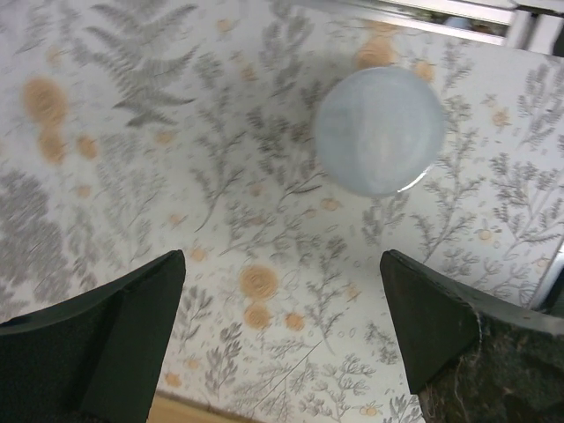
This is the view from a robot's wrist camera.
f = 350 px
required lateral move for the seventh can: right
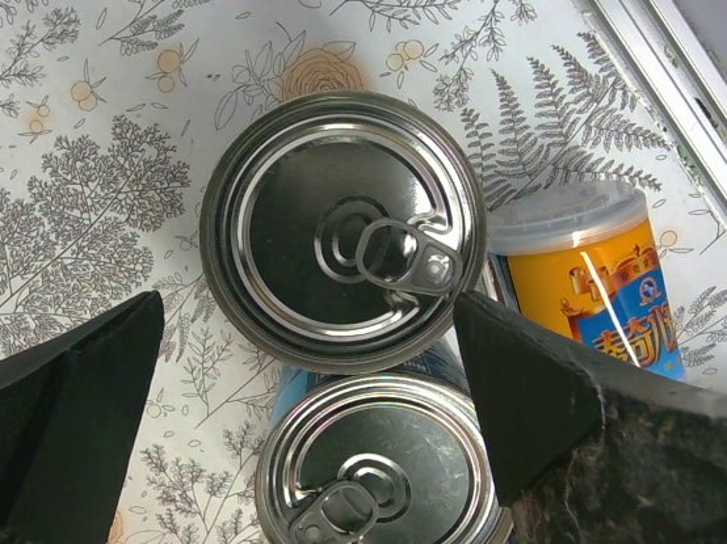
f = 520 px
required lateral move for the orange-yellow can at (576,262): right
